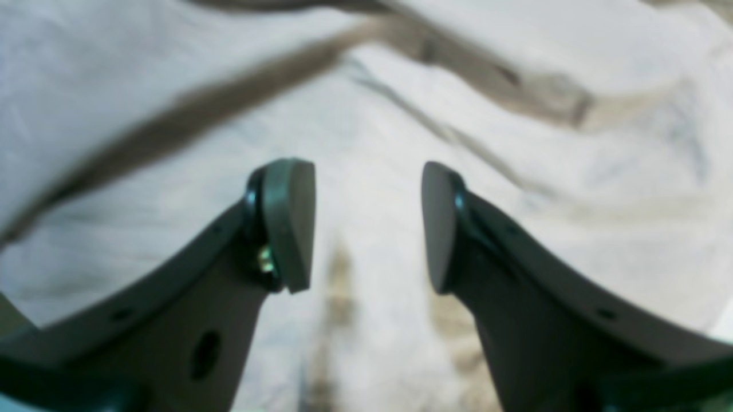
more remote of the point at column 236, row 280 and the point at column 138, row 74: The point at column 138, row 74.
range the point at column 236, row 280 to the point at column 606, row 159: 18.2cm.
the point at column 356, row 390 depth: 18.0cm.
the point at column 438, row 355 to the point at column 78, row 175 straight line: 21.2cm.
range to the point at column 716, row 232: 16.8cm.
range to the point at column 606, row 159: 16.2cm.
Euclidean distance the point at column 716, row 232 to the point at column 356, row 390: 21.7cm.
